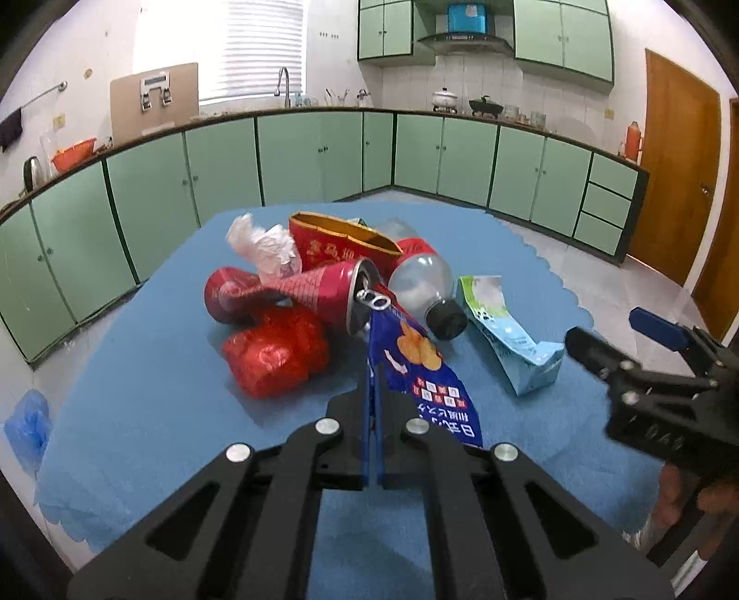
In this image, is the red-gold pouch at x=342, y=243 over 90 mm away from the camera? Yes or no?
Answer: yes
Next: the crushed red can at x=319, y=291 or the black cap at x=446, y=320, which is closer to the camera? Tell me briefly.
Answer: The crushed red can, by the look of it.
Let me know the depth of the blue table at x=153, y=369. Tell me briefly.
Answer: Estimated at 194 mm.
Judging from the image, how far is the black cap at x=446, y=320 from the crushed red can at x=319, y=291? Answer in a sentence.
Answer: That's roughly 92 mm.
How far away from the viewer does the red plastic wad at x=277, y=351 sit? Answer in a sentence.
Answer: I'd say 173 mm.
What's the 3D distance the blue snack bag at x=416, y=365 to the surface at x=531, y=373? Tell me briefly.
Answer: Around 94 mm.
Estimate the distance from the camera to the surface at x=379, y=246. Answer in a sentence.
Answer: It's about 223 mm away.
